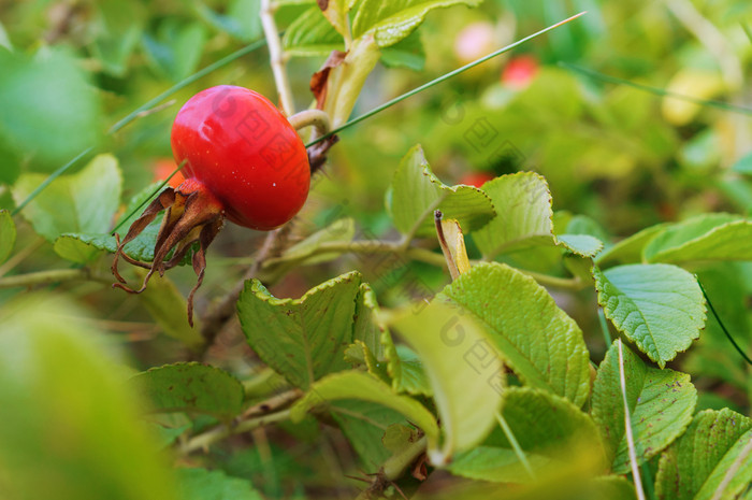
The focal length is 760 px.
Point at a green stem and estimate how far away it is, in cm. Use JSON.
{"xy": [439, 81], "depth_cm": 13.8}
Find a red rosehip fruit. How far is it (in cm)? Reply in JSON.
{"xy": [223, 177], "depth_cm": 12.1}
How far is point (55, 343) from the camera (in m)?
0.08
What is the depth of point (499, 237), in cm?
14.6
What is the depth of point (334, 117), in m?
0.14
